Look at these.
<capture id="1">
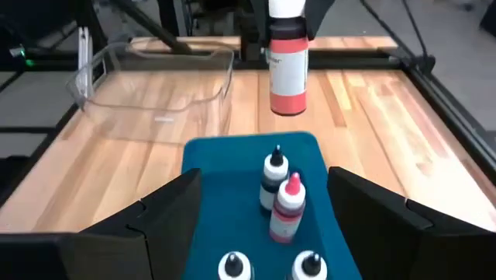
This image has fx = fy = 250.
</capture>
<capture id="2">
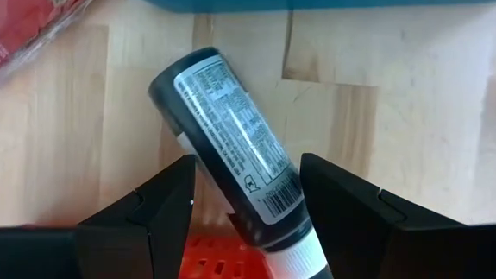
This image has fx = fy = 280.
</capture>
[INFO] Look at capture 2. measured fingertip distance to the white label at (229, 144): 21 millimeters
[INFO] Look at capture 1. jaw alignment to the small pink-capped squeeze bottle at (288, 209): 32 millimeters right; 105 millimeters down
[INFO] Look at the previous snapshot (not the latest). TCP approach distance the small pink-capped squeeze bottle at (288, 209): 121 millimeters
